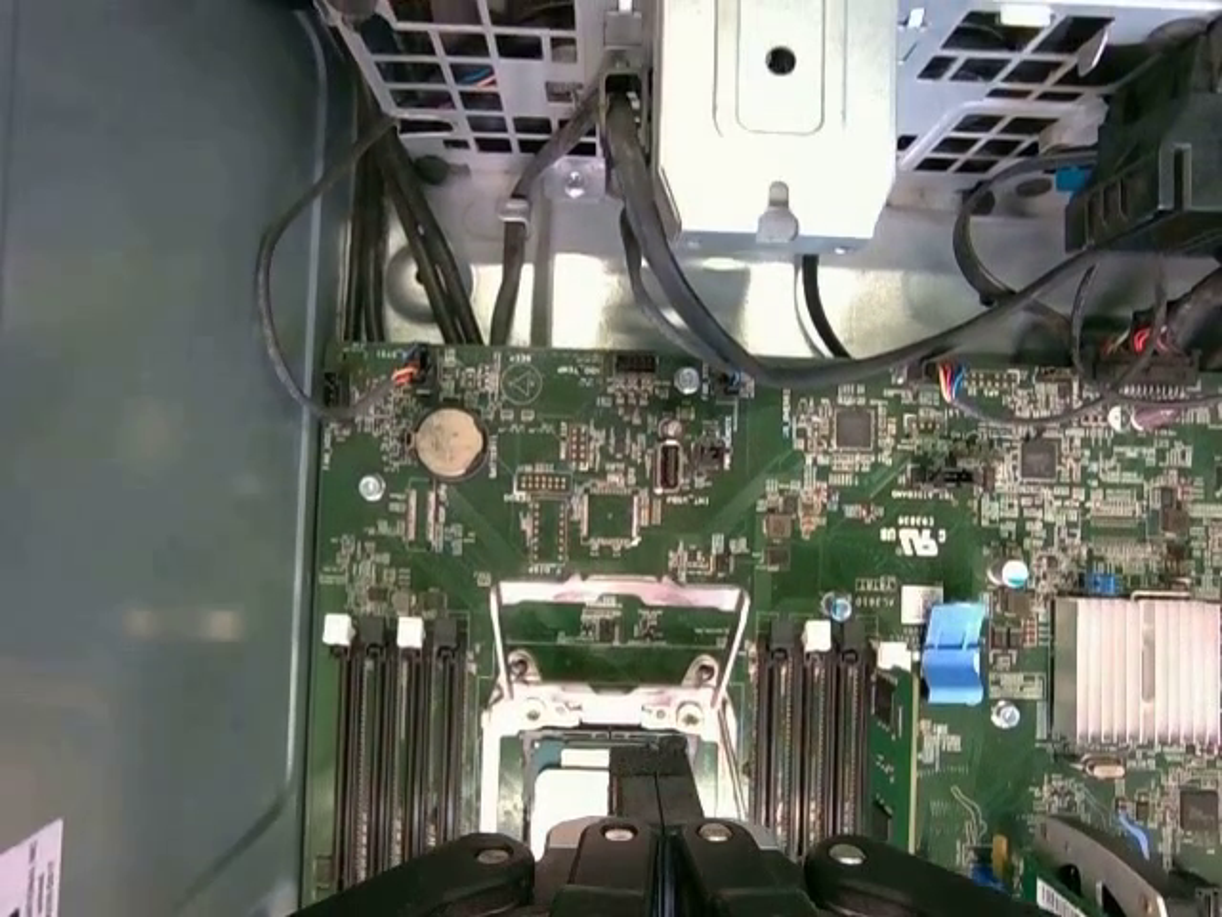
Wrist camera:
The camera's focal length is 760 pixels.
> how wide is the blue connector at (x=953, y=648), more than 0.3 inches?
Yes
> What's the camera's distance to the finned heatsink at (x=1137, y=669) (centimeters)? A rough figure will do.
Around 22 centimeters.
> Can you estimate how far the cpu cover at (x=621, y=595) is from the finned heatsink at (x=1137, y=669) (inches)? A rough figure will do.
The distance is about 6 inches.
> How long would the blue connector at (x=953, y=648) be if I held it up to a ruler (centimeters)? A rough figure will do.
I'd say 3 centimeters.
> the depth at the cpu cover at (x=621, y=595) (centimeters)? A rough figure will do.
That's 23 centimeters.
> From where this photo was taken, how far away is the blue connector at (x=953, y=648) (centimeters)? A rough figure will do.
Roughly 23 centimeters.
